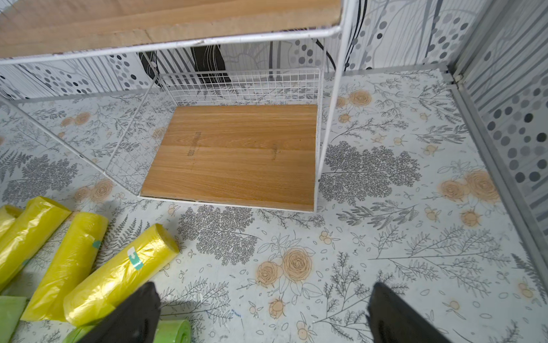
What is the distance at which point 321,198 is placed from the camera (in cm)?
33.1

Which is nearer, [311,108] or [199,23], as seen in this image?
[199,23]

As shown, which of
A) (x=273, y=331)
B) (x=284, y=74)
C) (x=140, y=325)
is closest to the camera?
(x=140, y=325)

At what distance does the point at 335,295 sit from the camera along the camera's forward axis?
27.3 centimetres

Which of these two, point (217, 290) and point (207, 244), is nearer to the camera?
point (217, 290)

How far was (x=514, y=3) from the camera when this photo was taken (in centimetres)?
34.9

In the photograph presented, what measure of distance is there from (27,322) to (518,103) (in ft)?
2.581

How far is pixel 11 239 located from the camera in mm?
306

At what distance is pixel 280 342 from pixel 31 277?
1.291 ft

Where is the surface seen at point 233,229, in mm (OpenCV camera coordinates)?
(-62, 81, 324)

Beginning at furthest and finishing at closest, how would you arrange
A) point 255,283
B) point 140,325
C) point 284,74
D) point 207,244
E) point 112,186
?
1. point 284,74
2. point 112,186
3. point 207,244
4. point 255,283
5. point 140,325

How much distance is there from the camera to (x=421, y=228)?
0.298 meters

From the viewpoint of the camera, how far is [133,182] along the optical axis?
38.3cm

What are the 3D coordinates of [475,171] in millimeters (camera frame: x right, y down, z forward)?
(287, 0, 326)

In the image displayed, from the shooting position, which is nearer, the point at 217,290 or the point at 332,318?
the point at 332,318

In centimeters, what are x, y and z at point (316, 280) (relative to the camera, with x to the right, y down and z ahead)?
(5.3, 12.9, 28.2)

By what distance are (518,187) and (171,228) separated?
1.776 feet

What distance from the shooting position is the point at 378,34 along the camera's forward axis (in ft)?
1.372

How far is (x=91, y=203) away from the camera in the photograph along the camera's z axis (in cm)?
37.2

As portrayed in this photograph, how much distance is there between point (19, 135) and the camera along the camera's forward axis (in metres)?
0.482

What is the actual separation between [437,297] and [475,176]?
0.565 feet

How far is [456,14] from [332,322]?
19.62 inches

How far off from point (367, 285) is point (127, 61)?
619mm
